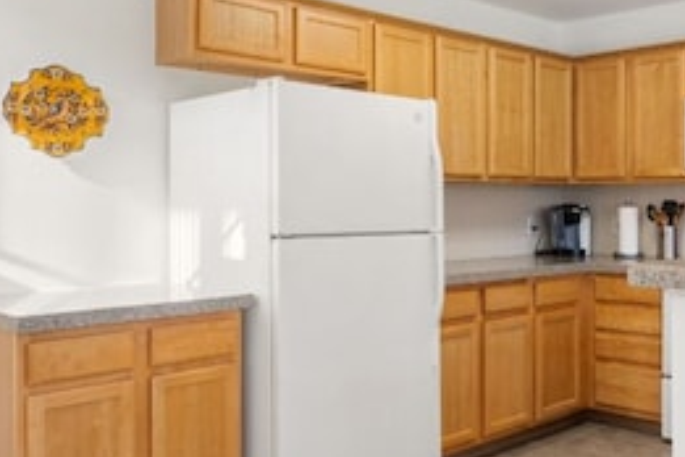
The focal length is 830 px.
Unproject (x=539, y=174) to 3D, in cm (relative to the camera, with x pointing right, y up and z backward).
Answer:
(122, 33, -499)

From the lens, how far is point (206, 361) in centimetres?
311

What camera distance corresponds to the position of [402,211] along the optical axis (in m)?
3.55

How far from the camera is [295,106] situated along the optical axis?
3179 millimetres

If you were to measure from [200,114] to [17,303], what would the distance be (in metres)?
1.02

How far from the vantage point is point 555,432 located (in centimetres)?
465

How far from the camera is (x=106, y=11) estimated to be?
137 inches

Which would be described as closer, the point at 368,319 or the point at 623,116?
the point at 368,319

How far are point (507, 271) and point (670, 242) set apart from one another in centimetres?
130

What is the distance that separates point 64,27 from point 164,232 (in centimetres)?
92

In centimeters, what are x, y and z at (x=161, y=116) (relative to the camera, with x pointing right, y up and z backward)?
(-76, 48, -365)

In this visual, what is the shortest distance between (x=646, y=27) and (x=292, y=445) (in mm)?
3595

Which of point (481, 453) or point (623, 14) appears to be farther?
point (623, 14)

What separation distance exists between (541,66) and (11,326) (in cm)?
349

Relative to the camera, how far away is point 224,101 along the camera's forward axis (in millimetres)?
3358

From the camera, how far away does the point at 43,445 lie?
2.73m

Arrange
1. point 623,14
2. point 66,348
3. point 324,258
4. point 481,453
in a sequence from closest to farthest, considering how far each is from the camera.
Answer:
point 66,348
point 324,258
point 481,453
point 623,14

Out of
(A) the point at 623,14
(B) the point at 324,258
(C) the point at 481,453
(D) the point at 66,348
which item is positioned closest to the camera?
(D) the point at 66,348

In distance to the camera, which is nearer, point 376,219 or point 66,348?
point 66,348

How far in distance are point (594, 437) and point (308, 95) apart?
103 inches

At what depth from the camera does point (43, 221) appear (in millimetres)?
3319

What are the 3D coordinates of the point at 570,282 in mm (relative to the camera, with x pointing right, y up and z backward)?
(1321, -309, -4676)

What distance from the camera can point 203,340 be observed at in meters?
3.10
